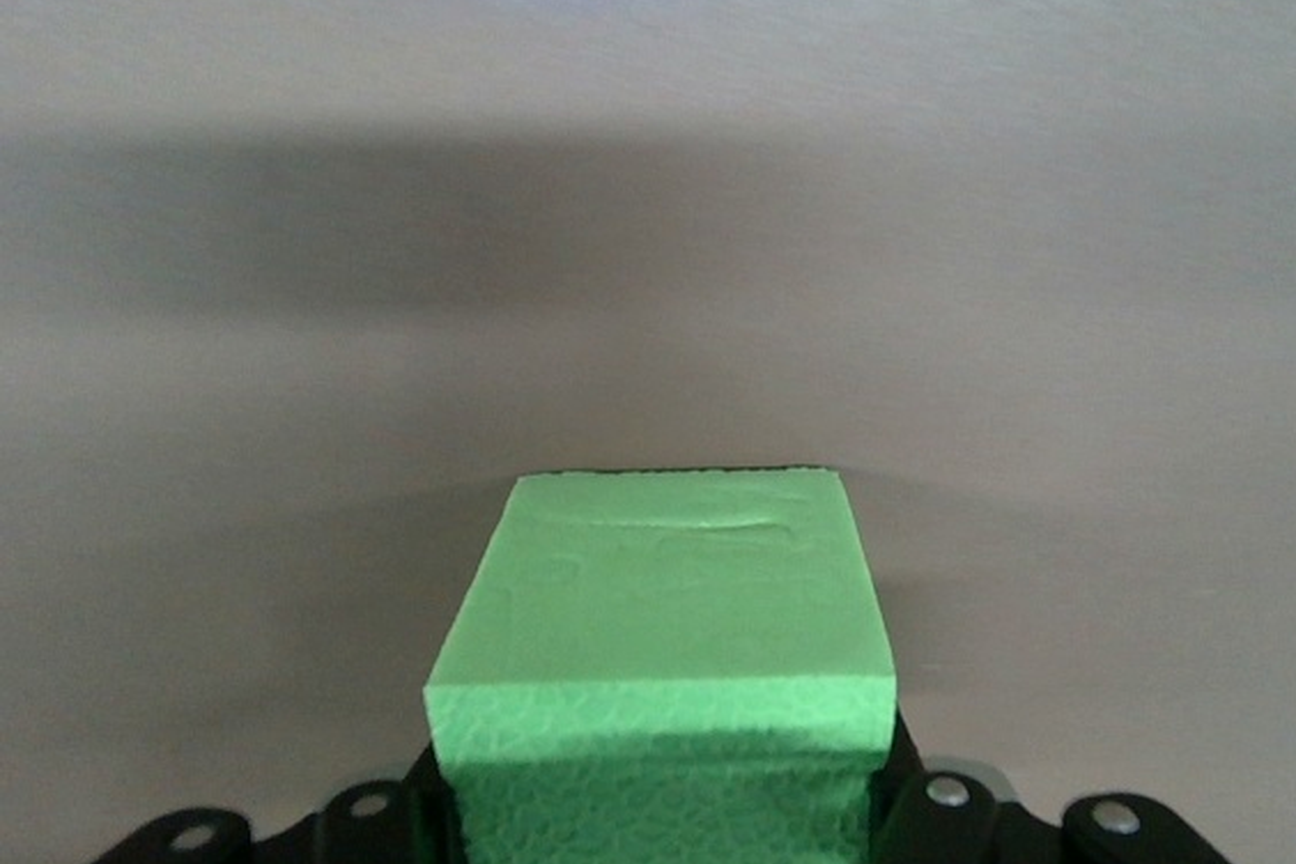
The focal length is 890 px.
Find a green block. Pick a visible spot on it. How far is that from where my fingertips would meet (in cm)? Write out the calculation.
Where the fingertips would meet: at (682, 702), depth ≈ 16.4 cm
Green block: at (660, 690), depth ≈ 10.9 cm
Ahead = object depth - fingertip depth = 10.9 - 16.4 = -5.5 cm
Right of the fingertips ≈ 0.1 cm
Down from the fingertips ≈ -2.1 cm
Total distance = √(ahead² + right² + down²) = √((-5.5)² + 0.1² + (-2.1)²) = 5.9 cm
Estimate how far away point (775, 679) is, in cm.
11.0
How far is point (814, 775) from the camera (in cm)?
11.5
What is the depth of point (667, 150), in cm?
14.4
